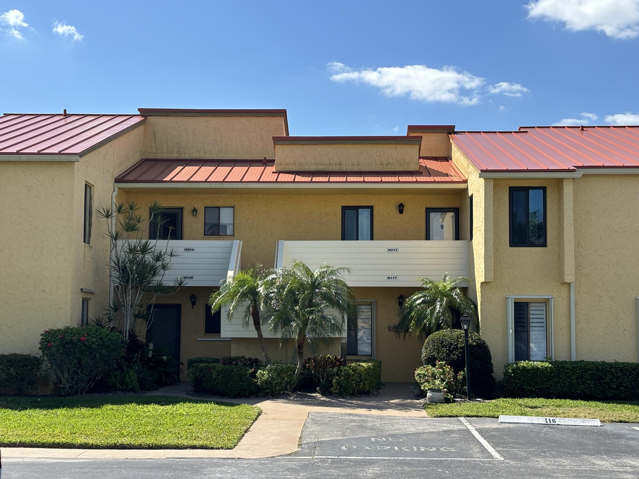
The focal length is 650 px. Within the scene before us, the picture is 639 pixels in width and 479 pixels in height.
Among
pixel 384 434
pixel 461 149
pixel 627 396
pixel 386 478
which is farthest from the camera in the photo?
pixel 461 149

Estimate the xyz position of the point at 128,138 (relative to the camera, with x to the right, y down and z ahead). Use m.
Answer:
(-5.98, -3.18, 20.52)

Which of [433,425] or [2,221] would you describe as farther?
[2,221]

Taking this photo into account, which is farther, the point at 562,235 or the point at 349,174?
the point at 349,174

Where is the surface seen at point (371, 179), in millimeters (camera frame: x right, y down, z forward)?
(1526, -1764, 19266)

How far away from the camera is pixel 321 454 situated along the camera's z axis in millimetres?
10141

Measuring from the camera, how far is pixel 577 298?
16500mm

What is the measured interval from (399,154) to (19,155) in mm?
10862

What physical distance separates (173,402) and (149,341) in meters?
5.62

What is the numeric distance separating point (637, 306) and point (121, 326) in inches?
532

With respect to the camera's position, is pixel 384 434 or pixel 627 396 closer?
pixel 384 434

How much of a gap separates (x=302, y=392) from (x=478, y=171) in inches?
280

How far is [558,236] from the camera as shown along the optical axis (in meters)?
16.5

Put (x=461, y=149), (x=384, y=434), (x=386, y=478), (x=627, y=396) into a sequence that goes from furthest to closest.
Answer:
(x=461, y=149), (x=627, y=396), (x=384, y=434), (x=386, y=478)

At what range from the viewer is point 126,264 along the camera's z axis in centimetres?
1742

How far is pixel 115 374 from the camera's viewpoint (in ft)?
51.3

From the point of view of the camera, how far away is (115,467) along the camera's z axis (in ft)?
30.0

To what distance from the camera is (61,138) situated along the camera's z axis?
704 inches

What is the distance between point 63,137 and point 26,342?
5894mm

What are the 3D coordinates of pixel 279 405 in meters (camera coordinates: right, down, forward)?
(-0.86, 3.57, 14.06)

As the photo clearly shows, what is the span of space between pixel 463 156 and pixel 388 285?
444 cm

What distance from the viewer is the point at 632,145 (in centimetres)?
1992

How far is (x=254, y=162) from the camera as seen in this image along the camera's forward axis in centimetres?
2169
